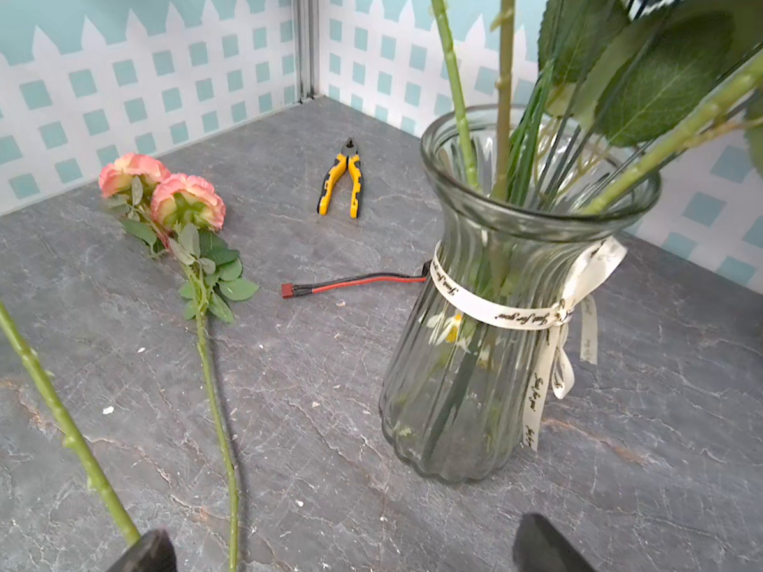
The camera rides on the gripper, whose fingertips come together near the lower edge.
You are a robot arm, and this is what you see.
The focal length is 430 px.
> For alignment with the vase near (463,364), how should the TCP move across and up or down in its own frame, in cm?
7.0 cm right, 4.2 cm down
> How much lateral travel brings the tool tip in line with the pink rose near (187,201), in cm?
17.0 cm left
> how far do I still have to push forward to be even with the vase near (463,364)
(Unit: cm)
14.6 cm
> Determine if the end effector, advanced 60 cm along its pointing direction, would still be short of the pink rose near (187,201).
No
